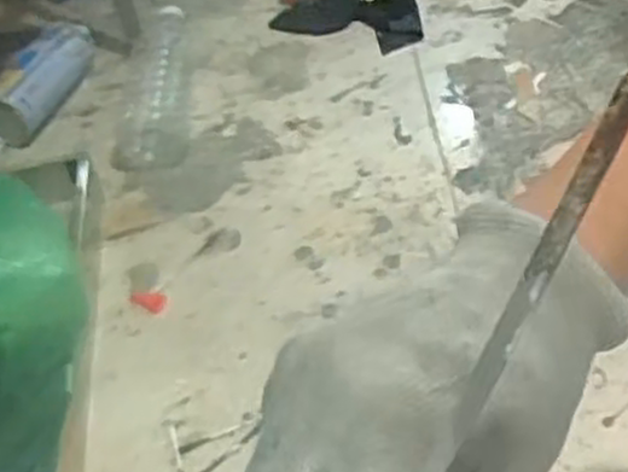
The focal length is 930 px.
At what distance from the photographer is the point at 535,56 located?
102.8 cm

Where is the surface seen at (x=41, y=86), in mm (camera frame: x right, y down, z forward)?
(-287, -160, 1004)

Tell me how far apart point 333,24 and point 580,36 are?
0.299 m

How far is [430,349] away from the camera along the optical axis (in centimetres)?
23.4

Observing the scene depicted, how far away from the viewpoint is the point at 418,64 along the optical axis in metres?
1.046

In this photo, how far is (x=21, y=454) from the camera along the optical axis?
0.611 meters

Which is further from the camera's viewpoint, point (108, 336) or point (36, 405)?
point (108, 336)

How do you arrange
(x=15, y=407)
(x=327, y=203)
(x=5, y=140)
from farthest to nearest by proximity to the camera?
1. (x=5, y=140)
2. (x=327, y=203)
3. (x=15, y=407)

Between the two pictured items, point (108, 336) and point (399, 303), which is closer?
point (399, 303)

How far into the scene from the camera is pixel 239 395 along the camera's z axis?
0.748m

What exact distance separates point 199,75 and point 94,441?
1.567 ft

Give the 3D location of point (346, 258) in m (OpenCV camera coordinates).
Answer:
(0.030, 0.020, 0.849)

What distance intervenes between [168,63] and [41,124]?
15.3 centimetres

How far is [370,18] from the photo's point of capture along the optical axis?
112.1 centimetres

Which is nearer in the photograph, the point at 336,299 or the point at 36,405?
the point at 36,405

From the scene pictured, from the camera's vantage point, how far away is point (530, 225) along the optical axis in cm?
26.7

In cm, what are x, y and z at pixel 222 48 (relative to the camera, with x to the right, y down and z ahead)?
(-11.0, -22.8, 112.7)

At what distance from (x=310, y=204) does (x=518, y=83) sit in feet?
0.905

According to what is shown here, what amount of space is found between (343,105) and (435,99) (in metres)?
0.101

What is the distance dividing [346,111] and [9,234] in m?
0.427

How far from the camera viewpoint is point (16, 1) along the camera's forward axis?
1.268 meters

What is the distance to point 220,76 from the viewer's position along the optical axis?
1.083 m

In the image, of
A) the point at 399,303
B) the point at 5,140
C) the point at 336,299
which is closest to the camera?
the point at 399,303
